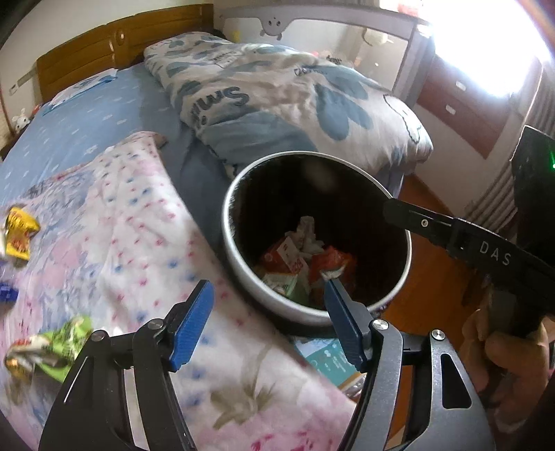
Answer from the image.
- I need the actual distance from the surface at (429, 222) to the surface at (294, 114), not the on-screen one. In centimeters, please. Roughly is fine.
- 27 centimeters.
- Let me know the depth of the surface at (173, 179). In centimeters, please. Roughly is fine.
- 33 centimeters.
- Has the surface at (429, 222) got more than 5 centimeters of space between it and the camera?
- Yes.
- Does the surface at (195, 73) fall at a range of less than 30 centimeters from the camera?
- No.
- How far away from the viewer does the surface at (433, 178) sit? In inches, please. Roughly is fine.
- 45 inches.
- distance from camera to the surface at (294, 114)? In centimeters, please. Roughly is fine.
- 30 centimeters.
